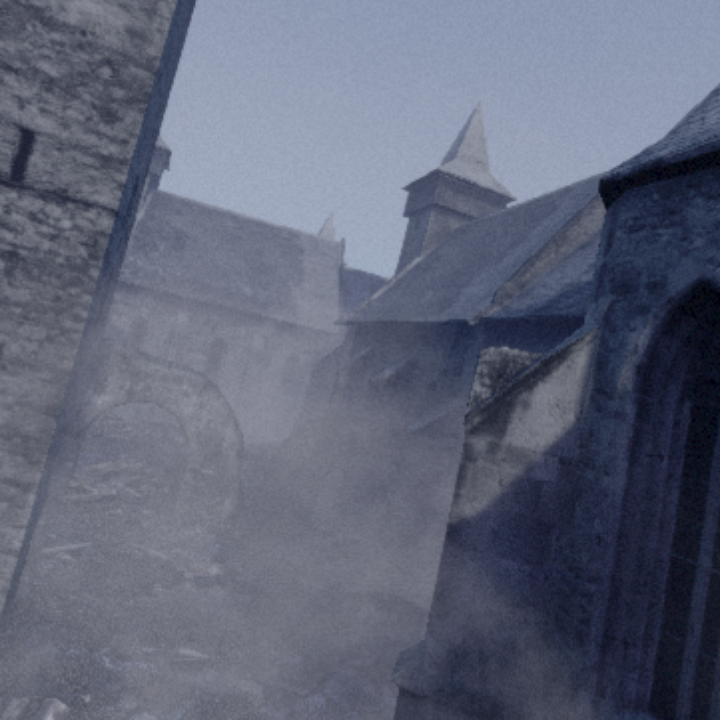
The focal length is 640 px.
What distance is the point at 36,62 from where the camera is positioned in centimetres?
876

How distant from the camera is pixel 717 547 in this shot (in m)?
5.22

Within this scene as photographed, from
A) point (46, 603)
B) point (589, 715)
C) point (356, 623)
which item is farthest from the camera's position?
point (356, 623)

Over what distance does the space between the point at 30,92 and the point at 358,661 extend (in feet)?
32.8

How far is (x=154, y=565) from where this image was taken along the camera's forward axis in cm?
1343

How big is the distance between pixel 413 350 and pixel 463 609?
15.5 metres

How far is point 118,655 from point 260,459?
61.5 ft

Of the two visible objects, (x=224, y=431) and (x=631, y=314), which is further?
(x=224, y=431)

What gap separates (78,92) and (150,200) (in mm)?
31153

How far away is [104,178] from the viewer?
9.13 m

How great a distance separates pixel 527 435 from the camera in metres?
6.32

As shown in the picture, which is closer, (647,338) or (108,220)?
(647,338)

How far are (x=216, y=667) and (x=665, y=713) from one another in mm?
7353

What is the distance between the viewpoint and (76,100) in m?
8.95

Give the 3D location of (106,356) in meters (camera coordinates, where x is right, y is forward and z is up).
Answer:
(-6.84, 17.52, 0.19)

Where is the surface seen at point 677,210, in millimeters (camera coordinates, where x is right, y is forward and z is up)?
(2856, 5566, 1360)

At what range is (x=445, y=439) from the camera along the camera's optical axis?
56.5ft

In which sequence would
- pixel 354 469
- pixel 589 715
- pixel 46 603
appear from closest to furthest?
pixel 589 715, pixel 46 603, pixel 354 469

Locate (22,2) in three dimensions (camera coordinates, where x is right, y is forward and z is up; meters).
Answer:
(-4.75, 8.66, 5.06)

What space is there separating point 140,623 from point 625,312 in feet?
30.2

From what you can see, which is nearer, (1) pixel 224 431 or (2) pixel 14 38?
(2) pixel 14 38

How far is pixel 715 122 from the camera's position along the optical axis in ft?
18.7

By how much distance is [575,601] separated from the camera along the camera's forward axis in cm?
585
